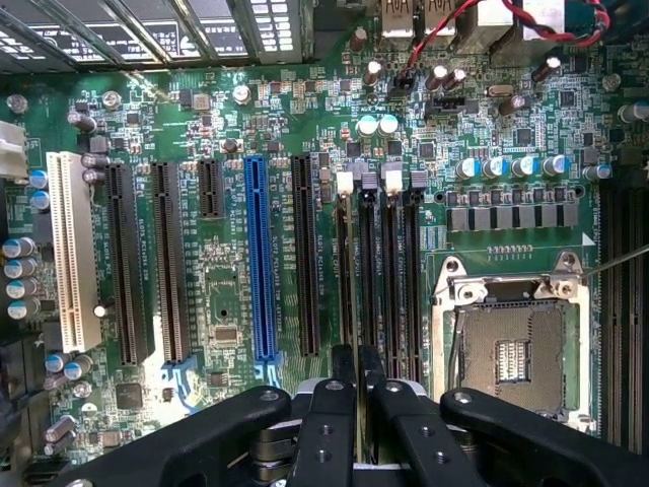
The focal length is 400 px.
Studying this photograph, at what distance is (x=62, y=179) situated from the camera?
0.167 meters

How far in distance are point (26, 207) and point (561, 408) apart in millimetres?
270

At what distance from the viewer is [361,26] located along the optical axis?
0.558ft

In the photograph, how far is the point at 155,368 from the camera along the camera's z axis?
0.617ft

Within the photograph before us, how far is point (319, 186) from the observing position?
0.605ft

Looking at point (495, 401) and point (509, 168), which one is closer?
point (495, 401)

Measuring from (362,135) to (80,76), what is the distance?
0.130 meters

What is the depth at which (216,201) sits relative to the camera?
0.587 ft

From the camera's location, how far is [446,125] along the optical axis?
18.4 cm

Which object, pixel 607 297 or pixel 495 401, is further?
pixel 607 297

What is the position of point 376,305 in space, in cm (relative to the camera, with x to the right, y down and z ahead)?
(2.5, 2.7, 18.6)

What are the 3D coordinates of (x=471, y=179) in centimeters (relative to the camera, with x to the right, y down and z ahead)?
(6.9, -3.2, 18.6)

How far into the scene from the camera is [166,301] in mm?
180

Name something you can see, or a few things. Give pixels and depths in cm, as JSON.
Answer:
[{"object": "empty processor socket", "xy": [511, 351], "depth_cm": 19.0}]

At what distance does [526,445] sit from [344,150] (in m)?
0.136

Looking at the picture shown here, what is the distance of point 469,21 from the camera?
6.34 inches

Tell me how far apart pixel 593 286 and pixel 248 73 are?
19.2 centimetres
